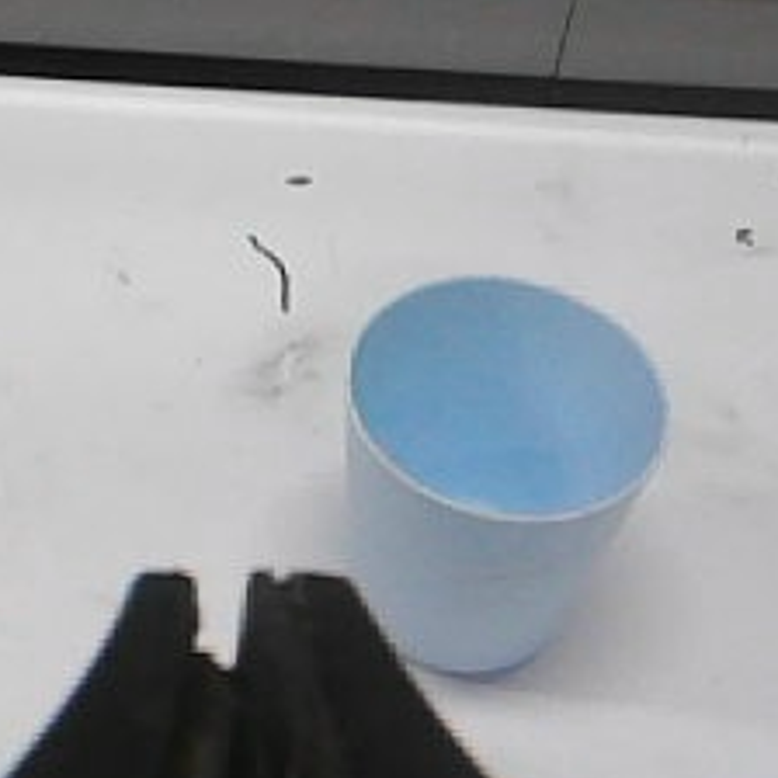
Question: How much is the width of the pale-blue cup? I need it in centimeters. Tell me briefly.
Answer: 7.2 cm wide.

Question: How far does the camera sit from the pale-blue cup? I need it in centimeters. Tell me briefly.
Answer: 45.0 cm, roughly.

